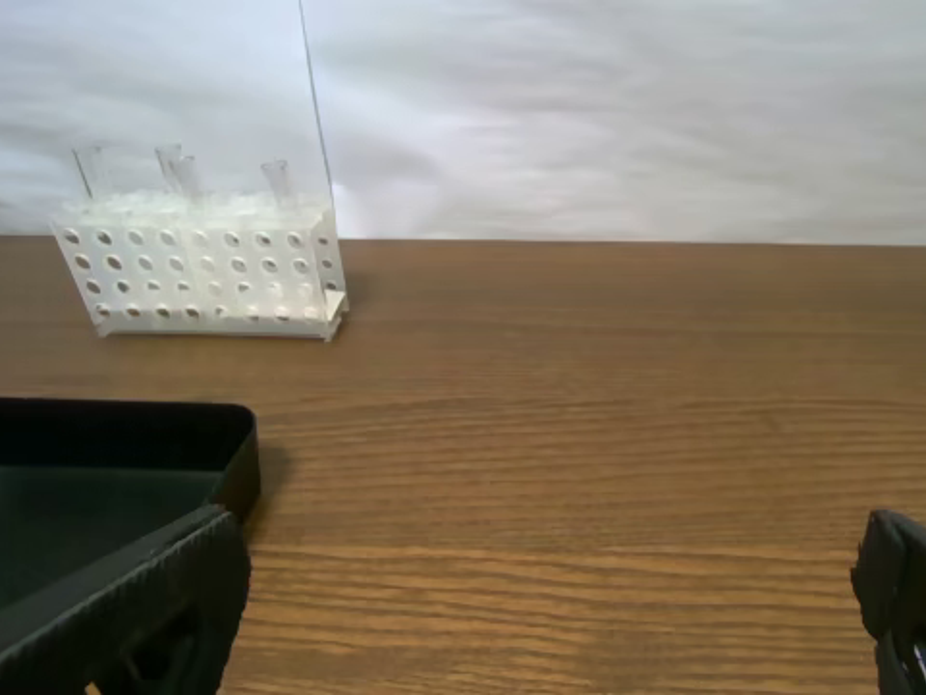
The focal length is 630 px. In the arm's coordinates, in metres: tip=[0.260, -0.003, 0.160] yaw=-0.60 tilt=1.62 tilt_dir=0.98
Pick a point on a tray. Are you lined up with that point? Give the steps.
Tray: at (68, 506)
Spot straight below the gripper: below the picture
Offset right in the picture ≈ -0.259 m
Offset up in the picture ≈ 0.147 m
Picture right, in the arm's axes = (cos(yaw), sin(yaw)) = (cos(-0.60), sin(-0.60)) = (0.825, -0.565)
Picture up, in the arm's axes = (-sin(yaw), cos(yaw)) = (0.565, 0.825)
Move = offset right * picture right + offset up * picture up = -0.259 * (0.825, -0.565) + 0.147 * (0.565, 0.825) = (-0.131, 0.268) m
Target = tip + move = (0.260, -0.003) + (-0.131, 0.268) = (0.129, 0.265) m
Length of the move = sqrt((-0.131)^2 + 0.268^2) = 0.298 m
Lined up (within 0.02 m)? 0.298 >= 0.02, so no
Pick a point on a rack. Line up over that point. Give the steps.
Rack: at (203, 271)
Spot straight below the gripper: below the picture
Offset right in the picture ≈ -0.269 m
Offset up in the picture ≈ 0.320 m
Picture right, in the arm's axes = (cos(yaw), sin(yaw)) = (cos(-0.60), sin(-0.60)) = (0.825, -0.565)
Picture up, in the arm's axes = (-sin(yaw), cos(yaw)) = (0.565, 0.825)
Move = offset right * picture right + offset up * picture up = -0.269 * (0.825, -0.565) + 0.320 * (0.565, 0.825) = (-0.041, 0.416) m
Target = tip + move = (0.260, -0.003) + (-0.041, 0.416) = (0.219, 0.413) m
Length of the move = sqrt((-0.041)^2 + 0.416^2) = 0.418 m
Already lined up (within 0.02 m)? 0.418 >= 0.02, so no
